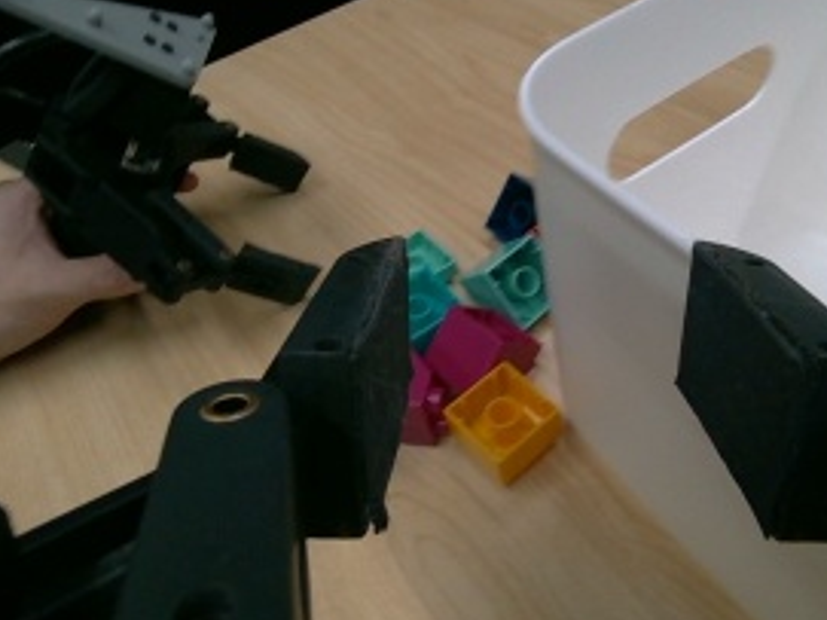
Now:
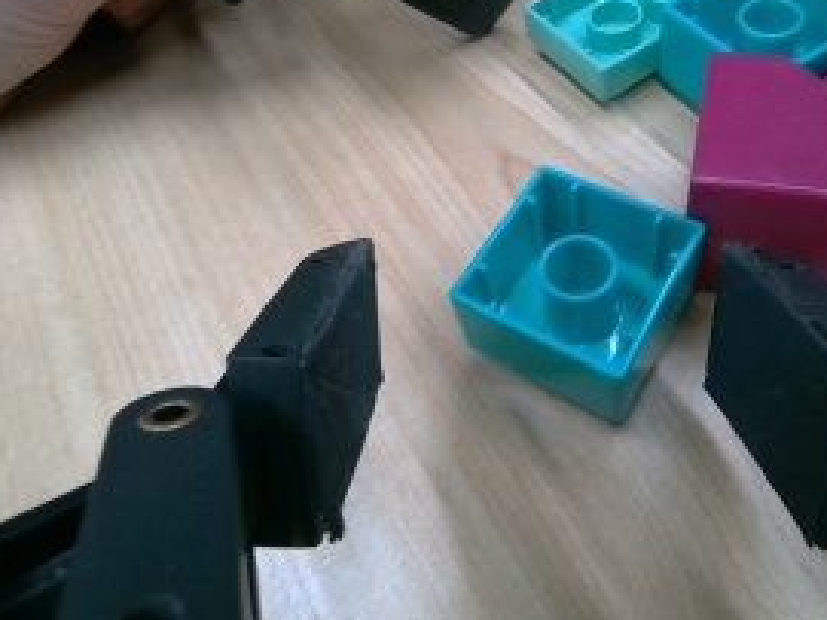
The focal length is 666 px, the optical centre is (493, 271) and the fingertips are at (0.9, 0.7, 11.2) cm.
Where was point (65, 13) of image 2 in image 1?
[63, 311]
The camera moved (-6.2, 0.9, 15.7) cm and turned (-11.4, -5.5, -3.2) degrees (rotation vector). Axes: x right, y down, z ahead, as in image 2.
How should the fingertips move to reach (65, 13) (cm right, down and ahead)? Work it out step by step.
In image 1: (63, 311)
Lens distortion: small
With the camera's turn undone = (63, 311) rotated by (11.4, 5.5, 3.2) degrees = (147, 158)
Shift in y = 158 − 13 = 145 px
Pixels from centre = 158 − 271 = -113 px
Depth = (focal length × move down − pixels from centre × move ahead) / shift = (666 × 0.9 − (-113) × 15.7) / 145 = (599.4 − (-1774.1)) / 145 = 2373.5 / 145 = 16.4 cm
Right of the camera ≈ -10.7 cm
Down from the camera ≈ -6.4 cm
Offset = (right, down, depth) − fingertips = (-10.7, -6.4, 16.4) − (0.9, 0.7, 11.2) = (-11.6, -7.1, 5.2) cm
Between the fingers? no
